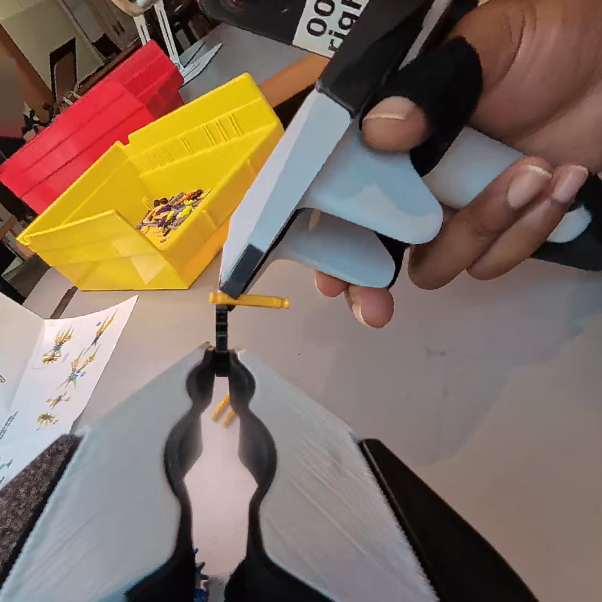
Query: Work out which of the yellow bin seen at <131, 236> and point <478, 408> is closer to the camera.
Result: point <478, 408>
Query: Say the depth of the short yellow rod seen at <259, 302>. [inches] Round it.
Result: 6
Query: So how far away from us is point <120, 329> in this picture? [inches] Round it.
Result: 19
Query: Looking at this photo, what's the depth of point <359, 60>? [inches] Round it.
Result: 6
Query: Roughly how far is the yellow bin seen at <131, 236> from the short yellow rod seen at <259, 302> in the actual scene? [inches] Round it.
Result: 12
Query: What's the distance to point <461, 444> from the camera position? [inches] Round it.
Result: 8
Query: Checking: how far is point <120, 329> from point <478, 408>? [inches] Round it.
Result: 15
